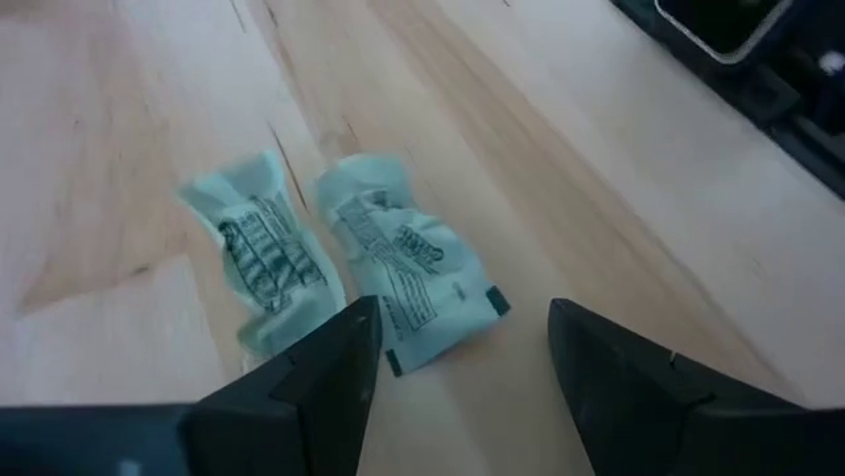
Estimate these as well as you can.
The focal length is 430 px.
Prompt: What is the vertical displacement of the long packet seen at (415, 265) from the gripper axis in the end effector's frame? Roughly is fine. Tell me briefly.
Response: It's 11 millimetres up.

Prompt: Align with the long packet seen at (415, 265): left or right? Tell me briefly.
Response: Going by the photo, left.

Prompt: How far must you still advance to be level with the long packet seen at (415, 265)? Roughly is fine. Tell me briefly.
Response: 7 millimetres.

